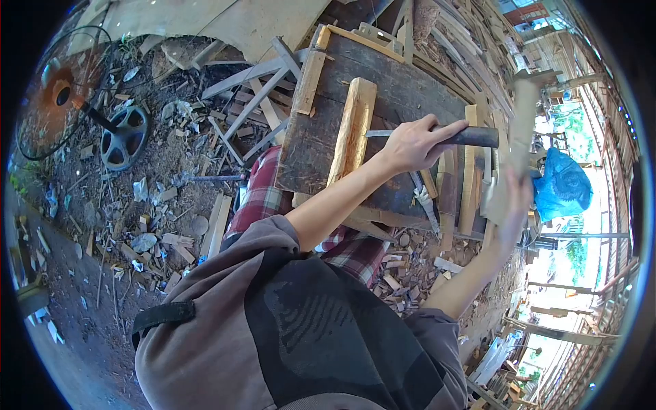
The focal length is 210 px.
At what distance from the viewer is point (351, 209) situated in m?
0.347

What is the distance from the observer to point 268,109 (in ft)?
3.045

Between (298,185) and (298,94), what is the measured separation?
18.0cm

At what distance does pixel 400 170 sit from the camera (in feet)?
1.060

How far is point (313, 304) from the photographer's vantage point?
0.201m

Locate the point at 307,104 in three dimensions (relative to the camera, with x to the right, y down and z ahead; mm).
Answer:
(-35, -198, 360)

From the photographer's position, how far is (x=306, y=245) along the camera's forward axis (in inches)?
13.23

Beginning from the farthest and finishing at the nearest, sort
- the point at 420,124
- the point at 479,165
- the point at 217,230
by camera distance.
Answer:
the point at 217,230 > the point at 479,165 > the point at 420,124

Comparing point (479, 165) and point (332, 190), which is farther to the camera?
point (479, 165)

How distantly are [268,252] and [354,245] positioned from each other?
438 mm

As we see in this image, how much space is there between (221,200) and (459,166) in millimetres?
1012

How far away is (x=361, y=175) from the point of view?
1.102 ft

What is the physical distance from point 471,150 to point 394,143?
36.6 centimetres

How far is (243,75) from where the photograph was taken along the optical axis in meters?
0.705

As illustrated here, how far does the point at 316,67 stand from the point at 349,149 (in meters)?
0.193

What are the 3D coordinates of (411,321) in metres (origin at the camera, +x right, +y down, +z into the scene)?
(0.165, 0.216, 0.339)

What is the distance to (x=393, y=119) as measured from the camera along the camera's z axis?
434 millimetres

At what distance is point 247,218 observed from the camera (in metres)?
0.500

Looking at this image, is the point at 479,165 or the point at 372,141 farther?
the point at 479,165

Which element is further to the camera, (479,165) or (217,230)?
(217,230)

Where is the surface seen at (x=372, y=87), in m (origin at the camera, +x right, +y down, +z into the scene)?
(0.098, -0.256, 0.378)

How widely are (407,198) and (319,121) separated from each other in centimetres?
25.7

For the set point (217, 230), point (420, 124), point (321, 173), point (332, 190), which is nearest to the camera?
point (420, 124)
